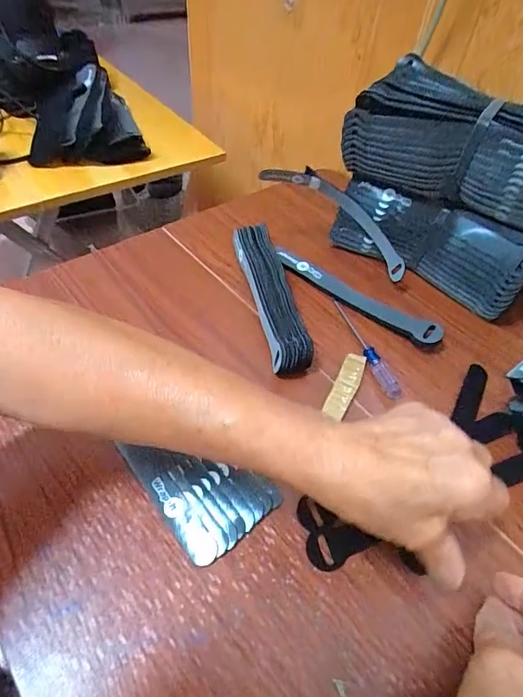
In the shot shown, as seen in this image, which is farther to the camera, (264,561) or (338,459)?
(264,561)

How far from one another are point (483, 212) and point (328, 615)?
0.362 m

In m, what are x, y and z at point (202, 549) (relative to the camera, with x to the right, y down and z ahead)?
(-0.039, 0.132, 0.282)

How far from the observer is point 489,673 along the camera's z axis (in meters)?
0.196

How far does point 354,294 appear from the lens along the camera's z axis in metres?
0.443

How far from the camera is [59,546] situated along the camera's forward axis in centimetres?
27.7

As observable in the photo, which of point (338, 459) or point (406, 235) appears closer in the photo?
point (338, 459)

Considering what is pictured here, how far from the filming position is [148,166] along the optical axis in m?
0.659

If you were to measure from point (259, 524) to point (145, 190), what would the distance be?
137.6cm

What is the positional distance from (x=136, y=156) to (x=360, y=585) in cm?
66.9

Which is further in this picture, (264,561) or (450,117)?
(450,117)

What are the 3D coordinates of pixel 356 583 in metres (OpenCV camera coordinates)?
(0.062, 0.154, 0.280)

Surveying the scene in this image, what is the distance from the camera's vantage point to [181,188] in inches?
57.67

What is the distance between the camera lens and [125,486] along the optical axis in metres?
0.304

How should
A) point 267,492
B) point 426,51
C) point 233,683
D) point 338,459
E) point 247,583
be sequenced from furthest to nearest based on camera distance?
1. point 426,51
2. point 267,492
3. point 247,583
4. point 233,683
5. point 338,459

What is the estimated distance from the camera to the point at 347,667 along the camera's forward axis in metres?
0.249

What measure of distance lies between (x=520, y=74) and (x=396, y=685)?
0.540 m

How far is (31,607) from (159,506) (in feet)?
0.295

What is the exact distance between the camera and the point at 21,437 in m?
0.323

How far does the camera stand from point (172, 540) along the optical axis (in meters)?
0.284

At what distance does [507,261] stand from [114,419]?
1.222 feet

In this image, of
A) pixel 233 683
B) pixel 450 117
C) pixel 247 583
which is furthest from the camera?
pixel 450 117

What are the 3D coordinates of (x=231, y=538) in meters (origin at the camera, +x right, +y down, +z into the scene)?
(-0.020, 0.128, 0.287)
